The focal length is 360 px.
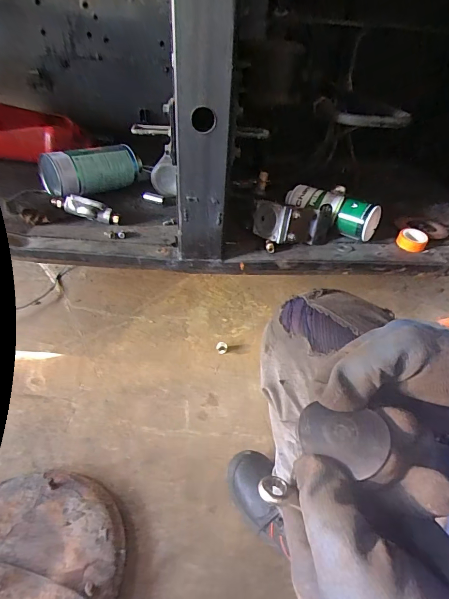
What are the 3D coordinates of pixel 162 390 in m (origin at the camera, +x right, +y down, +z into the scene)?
(-0.145, 0.213, 0.845)

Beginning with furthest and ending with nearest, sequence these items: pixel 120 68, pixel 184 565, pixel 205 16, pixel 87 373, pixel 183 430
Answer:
pixel 120 68 > pixel 87 373 > pixel 183 430 > pixel 184 565 > pixel 205 16

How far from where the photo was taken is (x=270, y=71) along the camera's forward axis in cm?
75.1

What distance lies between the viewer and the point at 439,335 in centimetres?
22.3

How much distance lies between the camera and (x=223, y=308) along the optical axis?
3.613 feet

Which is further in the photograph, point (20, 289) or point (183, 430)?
point (20, 289)

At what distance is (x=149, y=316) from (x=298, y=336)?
73.6 cm

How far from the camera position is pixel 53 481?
0.634 meters

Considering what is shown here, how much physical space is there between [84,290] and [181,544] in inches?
29.89

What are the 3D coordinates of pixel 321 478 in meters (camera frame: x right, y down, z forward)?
(0.051, 0.093, 0.188)

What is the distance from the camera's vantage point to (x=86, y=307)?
105.5 cm

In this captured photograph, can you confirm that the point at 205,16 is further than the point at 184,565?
No

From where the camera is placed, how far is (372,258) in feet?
2.036

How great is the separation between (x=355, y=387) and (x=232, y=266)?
0.410 m

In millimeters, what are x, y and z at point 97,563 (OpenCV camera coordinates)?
(-192, 399, 544)

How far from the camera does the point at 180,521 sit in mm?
624

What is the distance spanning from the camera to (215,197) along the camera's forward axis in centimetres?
51.8

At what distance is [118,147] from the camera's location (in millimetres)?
770

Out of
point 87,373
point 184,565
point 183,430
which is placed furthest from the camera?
point 87,373

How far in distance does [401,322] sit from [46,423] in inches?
29.44

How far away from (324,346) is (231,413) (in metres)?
0.492

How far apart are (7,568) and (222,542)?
1.063 feet

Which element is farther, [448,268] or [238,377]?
[238,377]
